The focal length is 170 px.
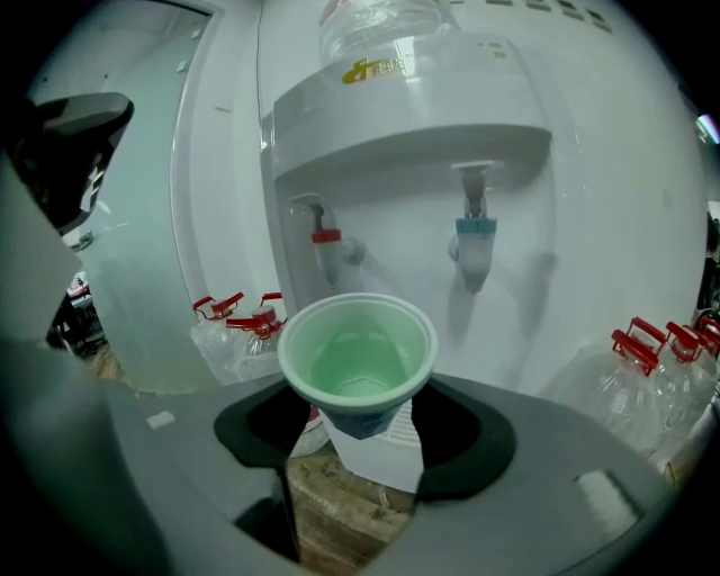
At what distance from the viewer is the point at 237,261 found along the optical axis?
0.690 m

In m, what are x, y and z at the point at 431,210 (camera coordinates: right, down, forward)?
(0.062, -0.066, 0.136)

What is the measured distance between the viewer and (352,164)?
14.1 cm

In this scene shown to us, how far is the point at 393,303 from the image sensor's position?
3.53 inches

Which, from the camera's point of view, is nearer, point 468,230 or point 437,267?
point 468,230

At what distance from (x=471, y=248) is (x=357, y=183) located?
126mm

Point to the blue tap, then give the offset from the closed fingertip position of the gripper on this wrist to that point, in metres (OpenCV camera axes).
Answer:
(476, 239), offset (0.074, -0.080, -0.021)

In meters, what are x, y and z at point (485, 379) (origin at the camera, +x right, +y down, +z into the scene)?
(0.142, 0.107, 0.154)

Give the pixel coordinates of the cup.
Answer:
(358, 358)

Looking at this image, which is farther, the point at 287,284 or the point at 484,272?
the point at 287,284

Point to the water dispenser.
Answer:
(404, 135)

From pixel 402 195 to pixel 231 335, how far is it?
651mm

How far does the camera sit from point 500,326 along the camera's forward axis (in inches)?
5.35

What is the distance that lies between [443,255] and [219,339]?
2.271 ft

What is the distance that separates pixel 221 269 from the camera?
62.5cm

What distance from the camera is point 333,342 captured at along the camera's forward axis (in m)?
0.094

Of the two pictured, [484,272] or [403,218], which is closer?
[484,272]

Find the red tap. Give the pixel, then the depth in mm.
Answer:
[326, 237], 130 mm

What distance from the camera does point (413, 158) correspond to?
123 mm

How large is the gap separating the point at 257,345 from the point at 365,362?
409 mm

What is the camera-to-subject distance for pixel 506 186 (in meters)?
0.100
